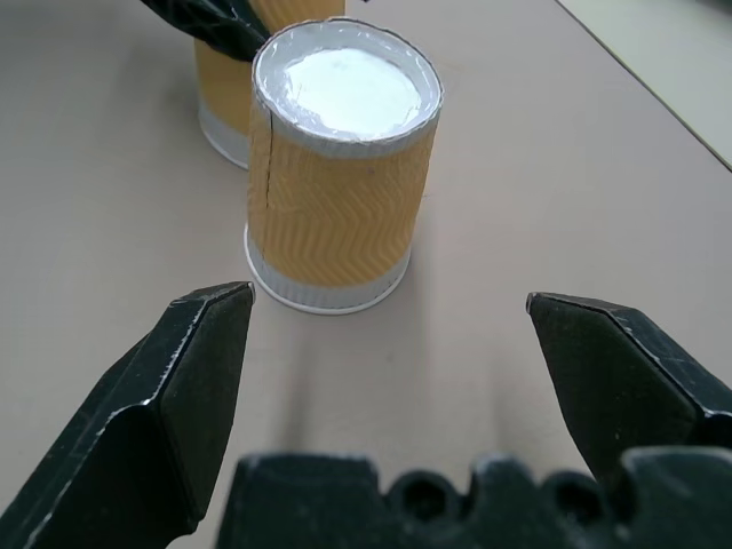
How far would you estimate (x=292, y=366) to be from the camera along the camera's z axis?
0.538 ft

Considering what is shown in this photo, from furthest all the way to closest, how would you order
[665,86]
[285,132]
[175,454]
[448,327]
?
[665,86], [448,327], [285,132], [175,454]

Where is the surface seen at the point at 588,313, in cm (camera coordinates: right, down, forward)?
(4.0, 0.7, 7.9)

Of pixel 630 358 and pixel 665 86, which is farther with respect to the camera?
pixel 665 86

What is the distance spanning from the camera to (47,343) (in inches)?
6.11

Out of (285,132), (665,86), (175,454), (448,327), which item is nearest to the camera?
(175,454)

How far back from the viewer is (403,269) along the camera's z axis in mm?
185

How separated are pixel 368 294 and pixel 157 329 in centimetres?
10.9

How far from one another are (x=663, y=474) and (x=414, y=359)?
0.404ft

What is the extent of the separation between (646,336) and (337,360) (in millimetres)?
114

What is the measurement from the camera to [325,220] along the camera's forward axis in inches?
5.59

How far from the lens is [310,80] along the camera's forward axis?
132mm

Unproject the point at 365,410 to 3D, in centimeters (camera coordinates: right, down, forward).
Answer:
(0.2, 4.8, 15.9)

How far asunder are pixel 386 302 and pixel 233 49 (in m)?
0.11

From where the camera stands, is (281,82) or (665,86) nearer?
(281,82)

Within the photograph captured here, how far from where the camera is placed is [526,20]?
334 mm

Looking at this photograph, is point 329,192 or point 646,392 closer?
point 646,392

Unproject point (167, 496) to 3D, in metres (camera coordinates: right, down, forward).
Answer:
(-0.027, 0.032, 0.063)

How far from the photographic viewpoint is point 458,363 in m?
0.17

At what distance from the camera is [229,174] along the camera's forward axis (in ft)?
0.69

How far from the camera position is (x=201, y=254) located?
18.5 centimetres

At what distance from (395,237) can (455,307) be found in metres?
0.05

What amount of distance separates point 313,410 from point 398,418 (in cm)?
3.0
